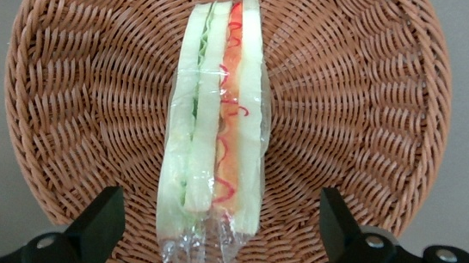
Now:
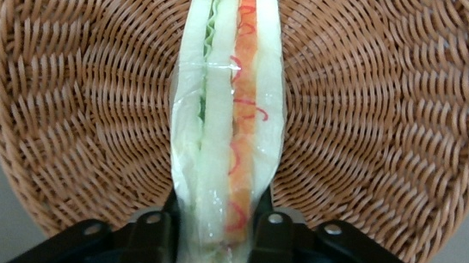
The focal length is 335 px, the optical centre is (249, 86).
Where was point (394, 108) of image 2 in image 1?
[364, 115]
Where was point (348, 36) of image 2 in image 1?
[325, 51]
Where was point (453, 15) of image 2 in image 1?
[409, 36]
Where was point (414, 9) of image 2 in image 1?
[379, 30]
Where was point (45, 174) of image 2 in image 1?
[54, 165]
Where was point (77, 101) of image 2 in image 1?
[84, 102]
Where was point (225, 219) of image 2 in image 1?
[216, 192]
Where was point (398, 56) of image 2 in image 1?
[367, 69]
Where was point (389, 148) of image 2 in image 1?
[359, 149]
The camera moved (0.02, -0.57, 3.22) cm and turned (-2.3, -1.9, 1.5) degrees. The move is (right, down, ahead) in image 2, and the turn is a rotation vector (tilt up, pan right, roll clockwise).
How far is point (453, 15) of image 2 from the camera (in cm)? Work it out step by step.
Same point in image 1: (409, 36)
Lens distortion: small
With the camera's turn undone = (409, 36) rotated by (2.3, 1.9, -1.5) degrees = (422, 17)
Shift in x = 422 - 453 = -31 px
Pixels from centre = 422 - 249 = 173 px
Depth = (focal length * move right - pixels from centre * move ahead) / shift = (335 * 0.02 - 173 * 3.22) / (-31) = (6.7 - 557.06) / (-31) = -550.36 / (-31) = 17.8 cm
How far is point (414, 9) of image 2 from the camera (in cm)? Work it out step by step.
Same point in image 1: (379, 30)
Lens distortion: small
With the camera's turn undone = (379, 30) rotated by (2.3, 1.9, -1.5) degrees = (391, 12)
Shift in x = 391 - 414 = -23 px
Pixels from centre = 391 - 249 = 142 px
Depth = (focal length * move right - pixels from centre * move ahead) / shift = (335 * 0.02 - 142 * 3.22) / (-23) = (6.7 - 457.24) / (-23) = -450.54 / (-23) = 19.6 cm
